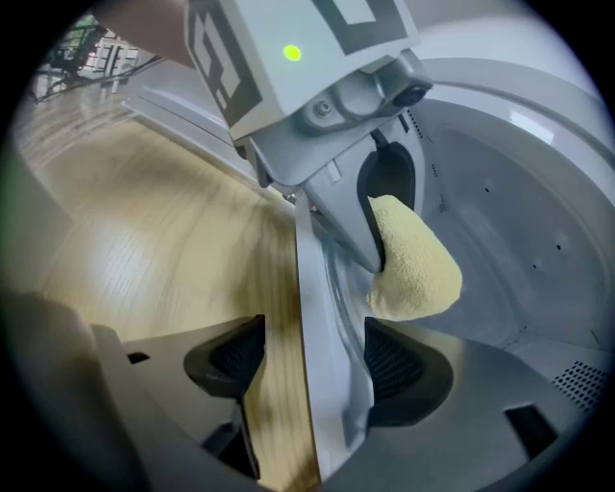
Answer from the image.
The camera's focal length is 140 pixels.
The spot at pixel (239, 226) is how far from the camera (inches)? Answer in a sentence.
Looking through the camera, the spot at pixel (239, 226) is about 5.9 in away.
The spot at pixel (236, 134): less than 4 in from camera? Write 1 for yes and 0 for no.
1
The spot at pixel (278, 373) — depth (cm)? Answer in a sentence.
In this image, the depth of the spot at pixel (278, 373) is roughly 8.9 cm.
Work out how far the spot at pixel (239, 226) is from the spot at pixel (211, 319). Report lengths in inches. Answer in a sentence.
As the crow flies, the spot at pixel (239, 226) to the spot at pixel (211, 319) is 3.9 in.
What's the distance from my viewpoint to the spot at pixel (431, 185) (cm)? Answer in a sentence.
The spot at pixel (431, 185) lies at roughly 21.0 cm from the camera.
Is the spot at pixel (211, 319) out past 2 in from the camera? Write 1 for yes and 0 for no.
1
